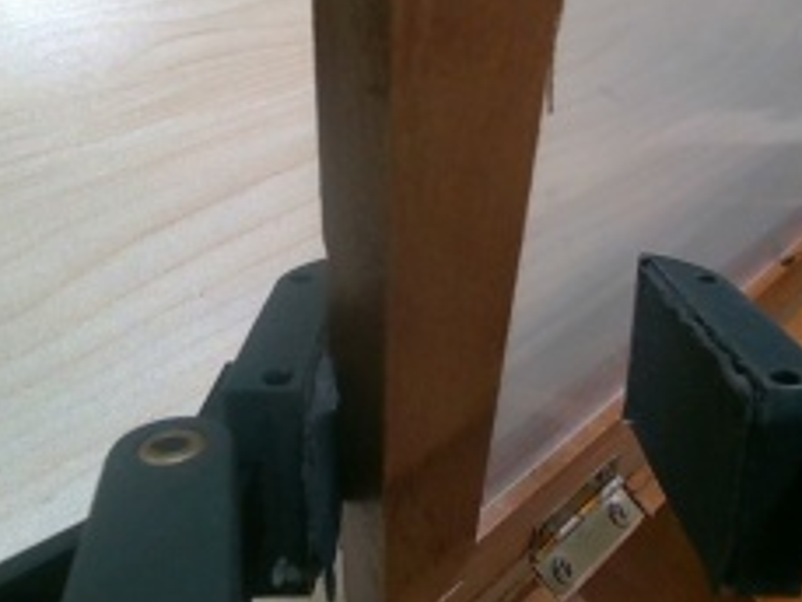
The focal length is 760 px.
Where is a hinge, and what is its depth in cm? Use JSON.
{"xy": [579, 523], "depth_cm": 11.5}
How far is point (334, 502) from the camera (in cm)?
7.9
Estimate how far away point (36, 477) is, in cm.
15.3
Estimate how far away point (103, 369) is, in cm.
16.9
